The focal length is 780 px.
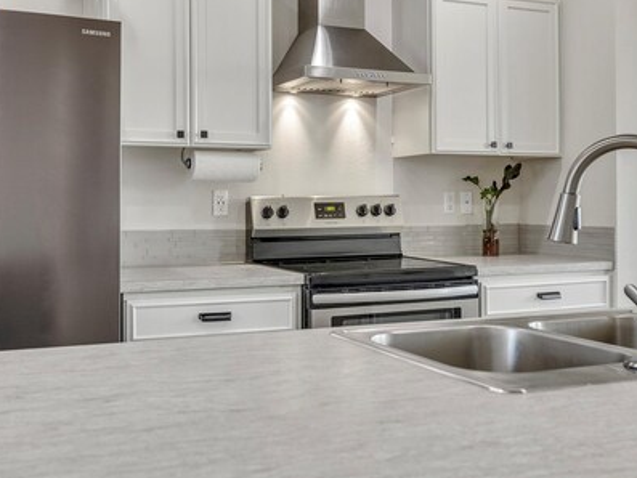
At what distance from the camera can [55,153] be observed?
2.63 meters

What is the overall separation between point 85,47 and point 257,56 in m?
0.86

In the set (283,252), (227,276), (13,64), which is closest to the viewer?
(13,64)

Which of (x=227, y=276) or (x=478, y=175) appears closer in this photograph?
(x=227, y=276)

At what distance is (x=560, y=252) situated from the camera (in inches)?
163

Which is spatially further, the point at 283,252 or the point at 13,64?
the point at 283,252

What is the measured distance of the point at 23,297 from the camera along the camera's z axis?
2.58 meters

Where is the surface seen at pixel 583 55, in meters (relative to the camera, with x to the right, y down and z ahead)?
(1.34, -0.94, 3.99)

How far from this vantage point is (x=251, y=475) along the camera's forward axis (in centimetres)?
77

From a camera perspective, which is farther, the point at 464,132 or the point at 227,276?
the point at 464,132

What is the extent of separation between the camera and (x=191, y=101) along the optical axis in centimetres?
321

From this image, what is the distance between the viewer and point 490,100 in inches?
154

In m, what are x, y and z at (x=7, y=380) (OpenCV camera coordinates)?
(-0.48, 0.22, 1.17)

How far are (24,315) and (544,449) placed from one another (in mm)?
2115

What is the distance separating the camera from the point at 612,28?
12.5ft

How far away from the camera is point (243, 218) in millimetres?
3727

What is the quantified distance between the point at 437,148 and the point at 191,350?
2553mm

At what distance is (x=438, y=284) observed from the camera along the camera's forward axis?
3346 mm

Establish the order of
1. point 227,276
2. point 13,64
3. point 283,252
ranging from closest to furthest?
1. point 13,64
2. point 227,276
3. point 283,252

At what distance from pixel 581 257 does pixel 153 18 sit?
2.38m

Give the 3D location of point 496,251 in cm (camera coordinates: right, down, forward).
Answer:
(94, 6, 418)

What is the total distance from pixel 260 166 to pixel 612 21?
1869 millimetres

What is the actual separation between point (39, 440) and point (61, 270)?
187 cm
